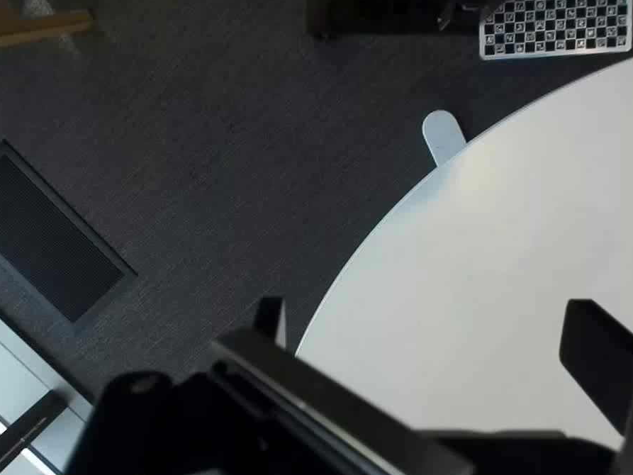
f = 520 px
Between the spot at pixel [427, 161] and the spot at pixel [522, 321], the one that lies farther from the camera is the spot at pixel [427, 161].
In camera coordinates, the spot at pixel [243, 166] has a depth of 133 cm.
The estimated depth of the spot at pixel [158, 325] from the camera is 146 cm.
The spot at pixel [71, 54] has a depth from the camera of 132 cm.
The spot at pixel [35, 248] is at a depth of 145 cm.
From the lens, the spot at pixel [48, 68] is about 134 cm away.
